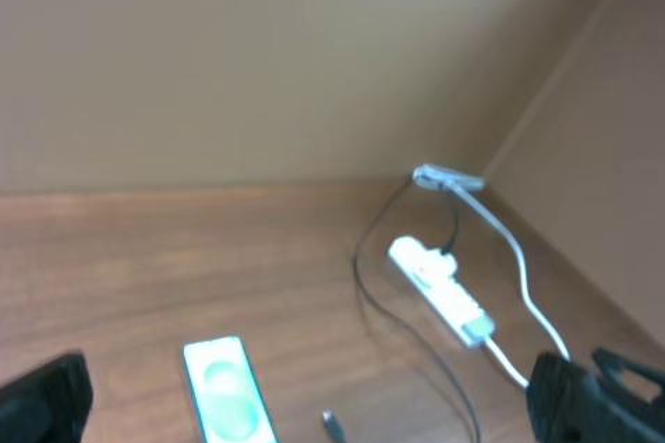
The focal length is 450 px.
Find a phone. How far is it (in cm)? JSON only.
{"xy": [233, 414], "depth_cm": 46.7}
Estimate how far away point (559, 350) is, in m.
0.717
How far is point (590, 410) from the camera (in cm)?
7.6
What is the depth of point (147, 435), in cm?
42.7
